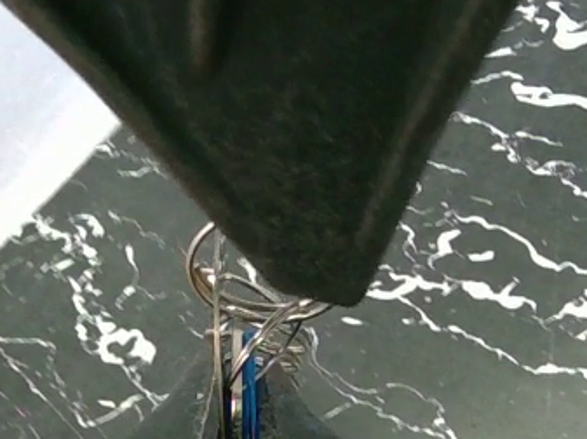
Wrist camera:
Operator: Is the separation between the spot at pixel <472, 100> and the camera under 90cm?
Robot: Yes
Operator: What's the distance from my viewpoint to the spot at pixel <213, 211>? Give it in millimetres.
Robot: It's 74mm away.
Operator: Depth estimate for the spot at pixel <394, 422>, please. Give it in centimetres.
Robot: Estimated at 29.1cm.
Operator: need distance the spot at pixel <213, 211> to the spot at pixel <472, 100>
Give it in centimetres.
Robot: ~36.0cm
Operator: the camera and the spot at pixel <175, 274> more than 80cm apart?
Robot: No
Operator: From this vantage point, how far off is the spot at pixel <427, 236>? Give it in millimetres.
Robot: Maybe 354mm.
